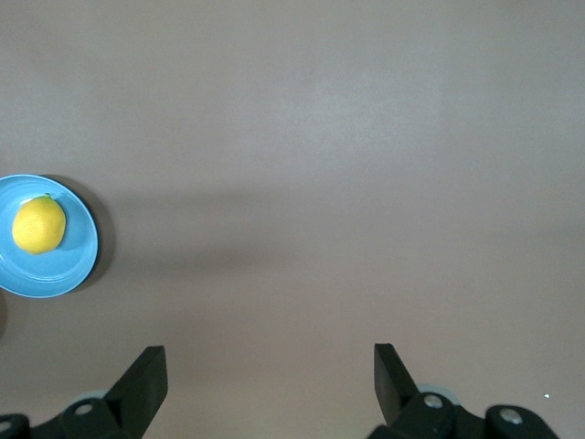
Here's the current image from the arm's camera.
- will need to grip the lemon at <39, 219>, how wide is it
A) 2.0 inches
B) 3.1 inches
- B)
- Now find how far the lemon at <39, 219> is from the blue plate at <51, 273>.
A) 3.1 inches
B) 4.5 inches
- B)
